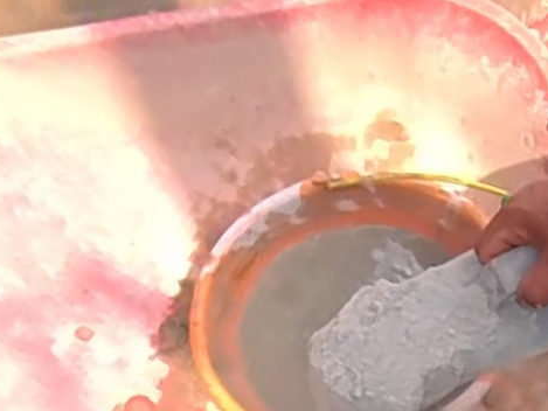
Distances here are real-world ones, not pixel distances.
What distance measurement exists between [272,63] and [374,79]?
0.422 ft

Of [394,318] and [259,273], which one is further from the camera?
[259,273]

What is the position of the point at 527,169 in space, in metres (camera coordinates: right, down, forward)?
(0.286, -0.040, 0.910)

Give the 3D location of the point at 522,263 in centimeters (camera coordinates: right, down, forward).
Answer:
(17.0, 4.0, 55.0)

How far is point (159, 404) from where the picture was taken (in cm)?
96.2

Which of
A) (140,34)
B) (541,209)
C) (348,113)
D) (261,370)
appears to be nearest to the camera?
(541,209)

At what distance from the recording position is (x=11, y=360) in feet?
2.986

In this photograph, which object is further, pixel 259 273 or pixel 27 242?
pixel 27 242

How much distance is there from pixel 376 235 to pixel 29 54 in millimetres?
434

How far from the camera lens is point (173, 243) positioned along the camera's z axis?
105.6 cm

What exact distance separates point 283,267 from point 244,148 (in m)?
0.244

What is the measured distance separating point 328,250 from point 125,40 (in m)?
0.329

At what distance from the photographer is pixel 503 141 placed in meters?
0.950

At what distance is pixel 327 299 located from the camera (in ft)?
2.815

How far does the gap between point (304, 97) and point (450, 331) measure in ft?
1.748

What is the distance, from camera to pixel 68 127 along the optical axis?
1.015 meters

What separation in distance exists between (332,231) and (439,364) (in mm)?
333

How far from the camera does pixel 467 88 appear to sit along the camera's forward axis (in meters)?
0.982

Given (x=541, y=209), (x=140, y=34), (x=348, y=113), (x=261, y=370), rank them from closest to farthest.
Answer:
(x=541, y=209)
(x=261, y=370)
(x=140, y=34)
(x=348, y=113)

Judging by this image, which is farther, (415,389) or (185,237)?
(185,237)

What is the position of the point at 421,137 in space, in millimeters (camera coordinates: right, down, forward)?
(186, -86, 1031)

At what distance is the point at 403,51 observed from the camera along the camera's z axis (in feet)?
3.286

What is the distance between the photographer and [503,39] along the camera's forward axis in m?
0.920
